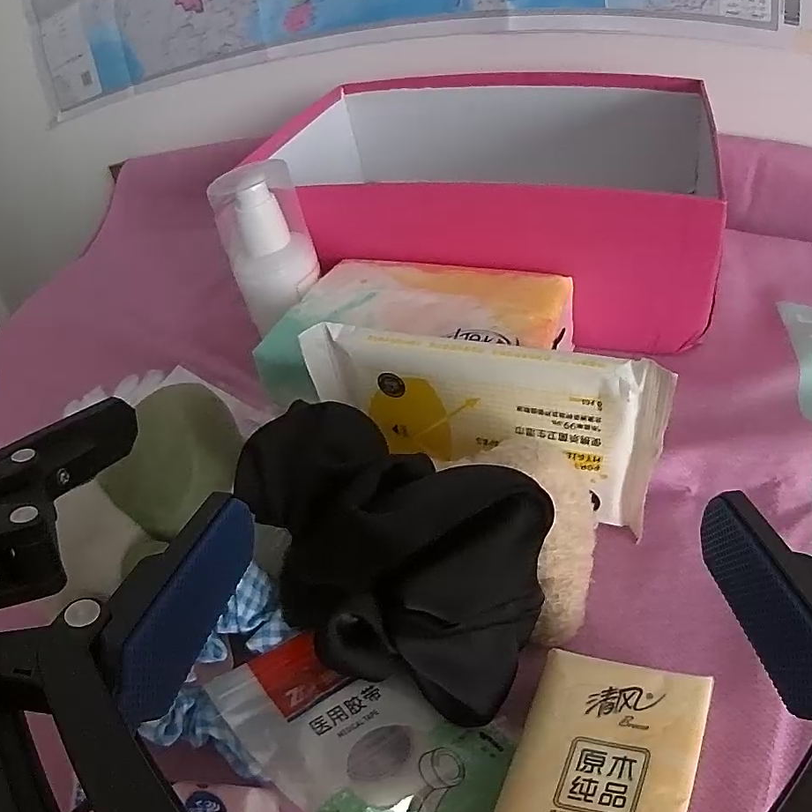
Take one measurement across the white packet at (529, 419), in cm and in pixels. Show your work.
Real size ≈ 12.9 cm
Edge pixels: (307, 365), (660, 452)
Size in the image = √((660 - 307)² + (452 - 365)²) = 364 px
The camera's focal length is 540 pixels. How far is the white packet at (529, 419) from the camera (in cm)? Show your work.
Distance = focal length × real size / size in the image = 540 × 12.9 / 364 = 19.1 cm
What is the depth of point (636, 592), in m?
0.18
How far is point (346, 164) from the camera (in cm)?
43.5
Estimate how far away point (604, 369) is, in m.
0.17
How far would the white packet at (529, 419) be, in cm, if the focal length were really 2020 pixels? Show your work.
Distance = focal length × real size / size in the image = 2020 × 12.9 / 364 = 71.6 cm
